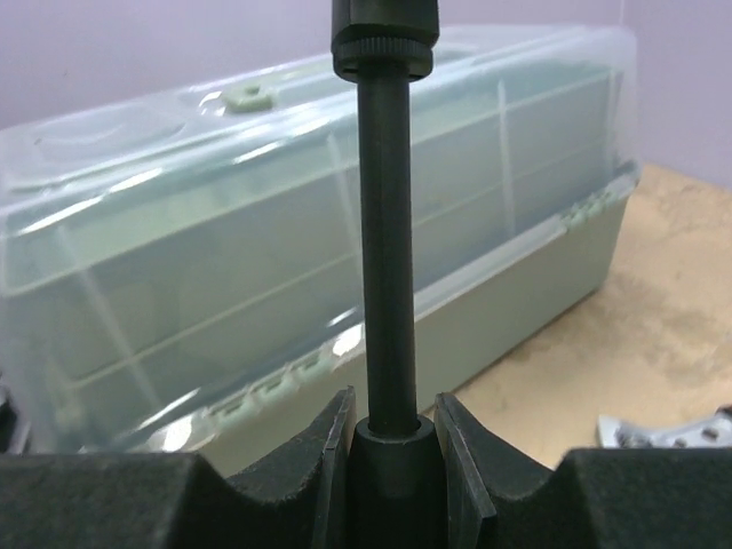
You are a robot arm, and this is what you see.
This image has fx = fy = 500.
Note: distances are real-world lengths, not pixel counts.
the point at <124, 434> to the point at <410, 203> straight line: 6.8 in
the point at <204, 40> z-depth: 20.2 in
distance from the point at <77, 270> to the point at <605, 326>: 14.4 in
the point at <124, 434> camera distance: 8.4 in
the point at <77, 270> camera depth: 7.3 in
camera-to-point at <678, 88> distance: 23.1 in
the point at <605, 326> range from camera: 15.4 in
